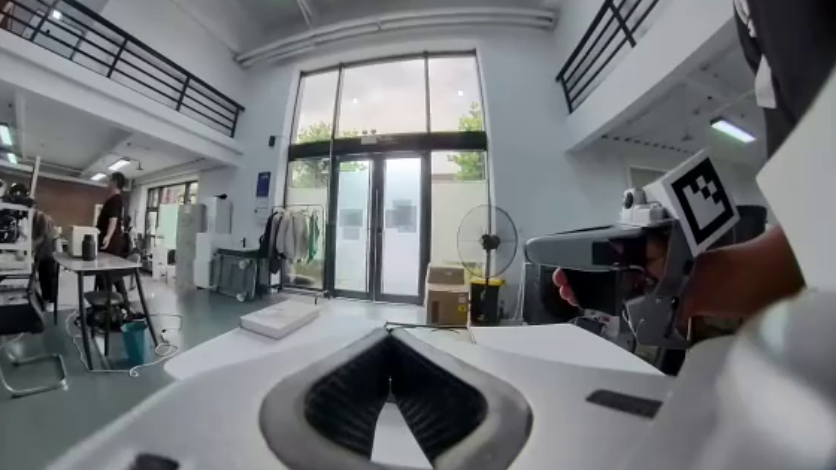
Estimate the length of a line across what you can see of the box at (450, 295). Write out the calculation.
Physical size ≈ 50.3 cm
Edge pixels: (426, 295), (468, 295)
Size in the image = 468 - 426 = 42 px
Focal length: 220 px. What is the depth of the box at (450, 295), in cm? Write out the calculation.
Distance from the camera = focal length * physical size / size in the image = 220 * 50.3 / 42 = 263.5 cm
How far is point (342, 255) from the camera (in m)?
3.811
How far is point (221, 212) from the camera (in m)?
3.829
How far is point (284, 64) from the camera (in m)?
4.118
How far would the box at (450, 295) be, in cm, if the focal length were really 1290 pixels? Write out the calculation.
Distance from the camera = focal length * physical size / size in the image = 1290 * 50.3 / 42 = 1544.9 cm
